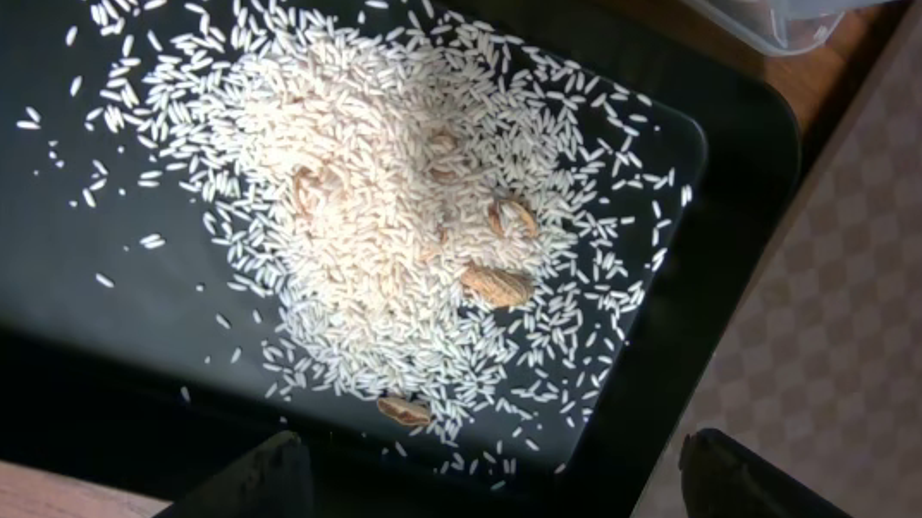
<question>Estimate how much forward motion is left before the fingertips come level with the black tray at [62, 410]. Use meters.</question>
<answer>0.072</answer>
<question>How far to the left or right of where the gripper is pointing is the black tray at [62, 410] (meters)? Use signs: + is right.</question>
<answer>-0.142</answer>
